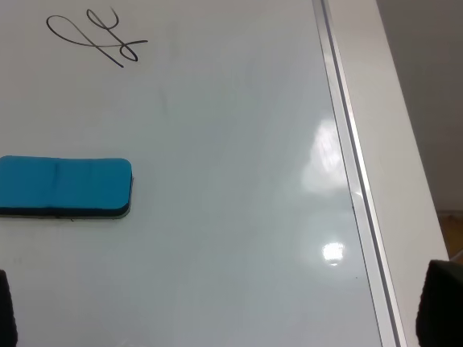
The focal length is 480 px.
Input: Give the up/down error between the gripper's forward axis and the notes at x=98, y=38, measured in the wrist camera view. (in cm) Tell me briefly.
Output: Go 2.9 cm up.
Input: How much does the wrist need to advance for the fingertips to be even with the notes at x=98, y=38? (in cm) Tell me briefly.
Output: 43.2 cm from the fingertips.
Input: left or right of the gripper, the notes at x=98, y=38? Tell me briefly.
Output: I'm going with left.
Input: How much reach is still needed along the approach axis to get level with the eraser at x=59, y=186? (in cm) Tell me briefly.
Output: About 25.2 cm, forward only.
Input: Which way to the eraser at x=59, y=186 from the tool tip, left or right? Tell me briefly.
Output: Left.
